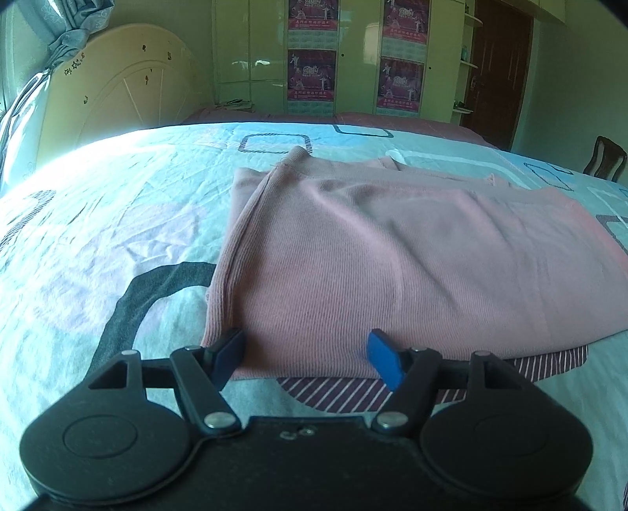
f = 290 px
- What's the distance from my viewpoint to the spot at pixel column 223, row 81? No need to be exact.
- 80 inches.
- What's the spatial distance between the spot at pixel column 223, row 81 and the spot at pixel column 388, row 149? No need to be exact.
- 89 inches.
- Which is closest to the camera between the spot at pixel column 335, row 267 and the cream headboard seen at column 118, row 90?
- The spot at pixel column 335, row 267.
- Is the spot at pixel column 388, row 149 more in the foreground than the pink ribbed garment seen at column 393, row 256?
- No.
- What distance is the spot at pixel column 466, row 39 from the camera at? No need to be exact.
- 75 inches.
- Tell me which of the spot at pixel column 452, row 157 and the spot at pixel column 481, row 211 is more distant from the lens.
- The spot at pixel column 452, row 157.
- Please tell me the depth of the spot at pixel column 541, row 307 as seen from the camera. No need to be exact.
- 7 inches.
